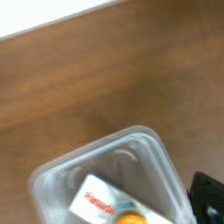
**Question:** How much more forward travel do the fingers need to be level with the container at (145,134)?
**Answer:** 10 centimeters

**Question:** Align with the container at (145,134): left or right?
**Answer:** Right

